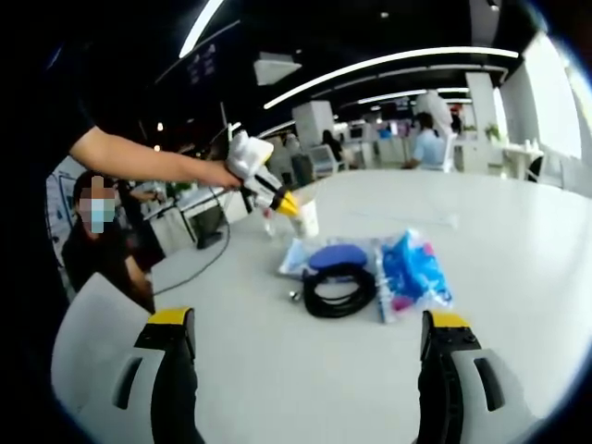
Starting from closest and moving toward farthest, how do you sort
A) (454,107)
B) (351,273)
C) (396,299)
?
(396,299), (351,273), (454,107)

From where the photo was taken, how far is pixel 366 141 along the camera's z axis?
334.8 cm

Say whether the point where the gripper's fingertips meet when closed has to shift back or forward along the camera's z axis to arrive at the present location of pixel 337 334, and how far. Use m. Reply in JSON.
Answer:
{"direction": "forward", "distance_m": 0.091}

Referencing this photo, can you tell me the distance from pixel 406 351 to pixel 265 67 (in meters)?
3.518

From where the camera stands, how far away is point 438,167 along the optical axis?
1642 mm

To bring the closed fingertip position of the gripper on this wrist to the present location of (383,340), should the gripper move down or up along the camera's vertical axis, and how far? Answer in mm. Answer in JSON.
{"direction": "down", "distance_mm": 82}

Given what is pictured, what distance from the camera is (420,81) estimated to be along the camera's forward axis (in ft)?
11.463

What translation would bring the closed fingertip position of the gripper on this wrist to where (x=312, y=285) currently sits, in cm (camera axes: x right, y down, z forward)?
(0.0, 3.9, 16.9)

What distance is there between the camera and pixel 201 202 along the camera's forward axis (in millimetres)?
661

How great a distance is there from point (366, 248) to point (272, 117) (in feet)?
19.479

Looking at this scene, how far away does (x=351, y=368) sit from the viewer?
0.168 meters

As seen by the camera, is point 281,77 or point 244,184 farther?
point 281,77

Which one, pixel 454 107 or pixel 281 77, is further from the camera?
pixel 454 107

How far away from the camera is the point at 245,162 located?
1.066ft

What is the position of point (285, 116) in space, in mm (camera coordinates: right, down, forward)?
(-596, -3278, 5217)

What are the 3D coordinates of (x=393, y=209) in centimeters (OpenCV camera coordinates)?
(25.3, -4.5, 52.0)

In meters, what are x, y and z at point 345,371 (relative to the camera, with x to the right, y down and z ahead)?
(0.044, 0.160, 0.167)

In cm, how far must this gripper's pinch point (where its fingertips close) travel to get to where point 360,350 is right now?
12.1

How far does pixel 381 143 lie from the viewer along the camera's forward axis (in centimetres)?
416.8

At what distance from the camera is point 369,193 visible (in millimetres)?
696

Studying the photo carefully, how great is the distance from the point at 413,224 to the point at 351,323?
0.995ft

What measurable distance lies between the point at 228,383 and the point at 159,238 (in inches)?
74.64

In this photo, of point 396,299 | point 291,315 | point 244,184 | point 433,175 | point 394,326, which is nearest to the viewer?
point 394,326

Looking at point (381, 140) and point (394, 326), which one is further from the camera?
point (381, 140)

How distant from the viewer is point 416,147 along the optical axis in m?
1.788

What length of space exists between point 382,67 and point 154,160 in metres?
5.344

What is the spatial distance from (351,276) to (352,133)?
12.085 ft
